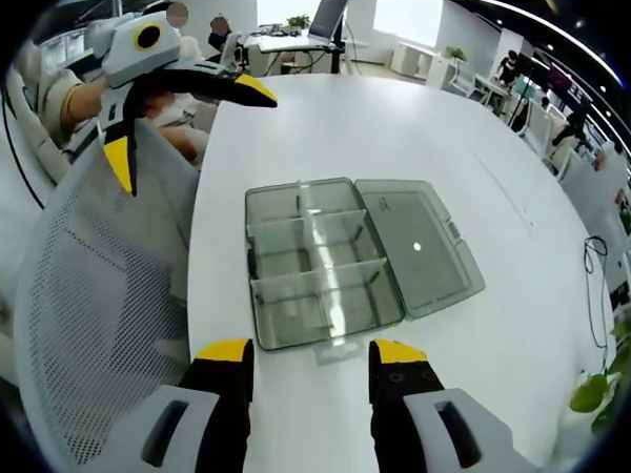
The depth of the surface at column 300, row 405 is 15 centimetres.
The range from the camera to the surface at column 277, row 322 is 20 centimetres.
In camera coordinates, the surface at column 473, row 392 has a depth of 15 centimetres.
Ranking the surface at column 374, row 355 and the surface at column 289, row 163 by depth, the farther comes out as the surface at column 289, row 163.
